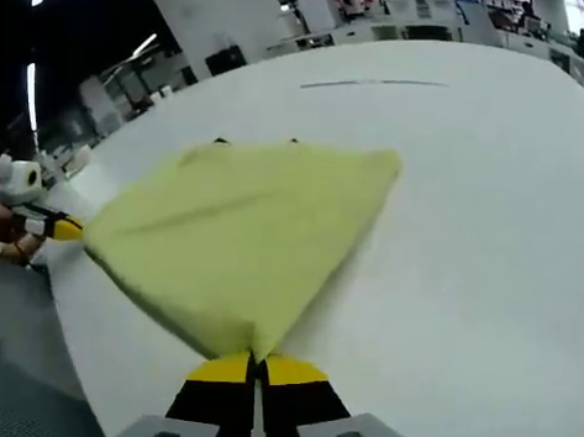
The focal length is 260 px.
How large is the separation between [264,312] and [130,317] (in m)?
0.125

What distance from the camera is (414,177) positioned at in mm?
197

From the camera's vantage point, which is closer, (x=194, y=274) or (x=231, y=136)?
(x=194, y=274)

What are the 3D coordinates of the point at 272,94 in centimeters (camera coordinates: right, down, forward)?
(-3.5, -26.8, 51.9)

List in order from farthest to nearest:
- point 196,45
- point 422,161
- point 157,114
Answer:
point 196,45 → point 157,114 → point 422,161

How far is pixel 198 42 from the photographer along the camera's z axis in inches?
101.16

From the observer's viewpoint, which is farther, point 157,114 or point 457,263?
point 157,114

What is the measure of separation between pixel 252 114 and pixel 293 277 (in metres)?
0.381

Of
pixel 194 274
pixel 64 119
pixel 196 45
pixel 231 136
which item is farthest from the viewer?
pixel 64 119

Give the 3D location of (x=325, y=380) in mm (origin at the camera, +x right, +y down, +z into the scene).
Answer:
(14, 57, 80)

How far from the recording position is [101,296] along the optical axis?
20.2 centimetres

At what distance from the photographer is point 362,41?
1.834 meters

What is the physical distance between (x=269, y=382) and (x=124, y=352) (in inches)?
5.53

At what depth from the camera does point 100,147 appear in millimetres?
1154

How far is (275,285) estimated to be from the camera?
0.481 feet

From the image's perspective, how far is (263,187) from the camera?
8.97 inches

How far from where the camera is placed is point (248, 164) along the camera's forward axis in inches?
10.66

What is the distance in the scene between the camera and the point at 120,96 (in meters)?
4.244

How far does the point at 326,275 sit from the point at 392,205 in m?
0.074

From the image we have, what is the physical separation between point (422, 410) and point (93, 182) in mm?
829

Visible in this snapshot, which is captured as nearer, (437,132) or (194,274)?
(194,274)

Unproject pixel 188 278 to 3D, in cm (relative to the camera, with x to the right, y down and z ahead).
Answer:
(-7.2, 4.2, 16.9)

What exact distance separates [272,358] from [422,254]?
105mm
